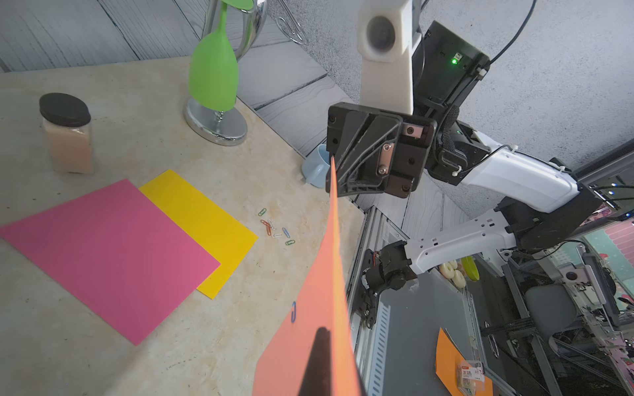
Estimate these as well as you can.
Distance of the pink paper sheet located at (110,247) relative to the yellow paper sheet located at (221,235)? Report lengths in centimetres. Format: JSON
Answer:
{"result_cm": 15.3}
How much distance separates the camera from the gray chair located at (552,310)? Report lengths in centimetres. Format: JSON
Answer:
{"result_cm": 145.3}
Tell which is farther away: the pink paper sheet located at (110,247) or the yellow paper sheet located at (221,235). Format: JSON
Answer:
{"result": "yellow paper sheet"}
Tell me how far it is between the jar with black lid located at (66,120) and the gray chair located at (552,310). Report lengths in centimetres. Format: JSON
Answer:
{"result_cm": 228.6}
